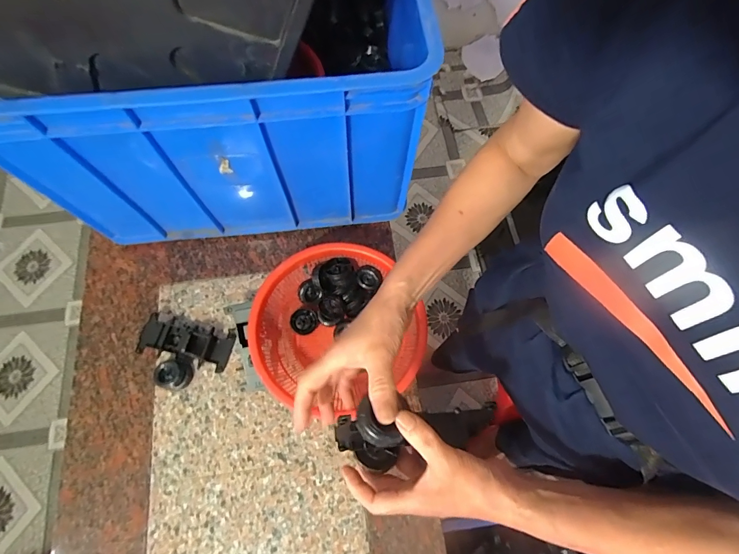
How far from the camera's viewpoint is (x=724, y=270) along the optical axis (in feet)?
0.58

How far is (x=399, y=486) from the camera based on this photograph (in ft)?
1.12

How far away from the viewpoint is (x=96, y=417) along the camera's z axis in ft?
2.04

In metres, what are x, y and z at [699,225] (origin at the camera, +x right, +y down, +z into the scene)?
(0.157, -0.025, 0.180)

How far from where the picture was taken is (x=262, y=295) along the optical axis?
60.8 cm

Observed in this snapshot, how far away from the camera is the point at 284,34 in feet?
1.30

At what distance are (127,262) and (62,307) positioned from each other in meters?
0.90

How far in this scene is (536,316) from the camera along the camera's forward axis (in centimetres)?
34.3

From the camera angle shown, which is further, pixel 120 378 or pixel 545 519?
pixel 120 378

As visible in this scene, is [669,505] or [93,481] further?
[93,481]

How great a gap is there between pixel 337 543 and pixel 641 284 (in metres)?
0.57

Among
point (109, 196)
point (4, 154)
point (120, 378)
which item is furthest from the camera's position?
point (120, 378)

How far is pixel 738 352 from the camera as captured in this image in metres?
0.18

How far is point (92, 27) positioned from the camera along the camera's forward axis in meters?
0.36

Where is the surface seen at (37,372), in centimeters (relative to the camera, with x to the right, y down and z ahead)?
(-111.7, 32.2, 127.0)

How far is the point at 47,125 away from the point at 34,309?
1.25m

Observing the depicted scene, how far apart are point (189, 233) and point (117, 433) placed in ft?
1.17

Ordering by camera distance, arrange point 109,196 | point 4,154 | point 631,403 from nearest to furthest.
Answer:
point 631,403 < point 4,154 < point 109,196

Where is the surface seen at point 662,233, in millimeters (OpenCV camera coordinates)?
(153, -23, 197)

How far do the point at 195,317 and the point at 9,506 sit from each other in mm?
1108

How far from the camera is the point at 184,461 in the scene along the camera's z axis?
0.60 meters

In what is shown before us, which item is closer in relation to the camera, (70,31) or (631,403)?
(631,403)

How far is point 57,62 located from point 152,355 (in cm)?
45.3
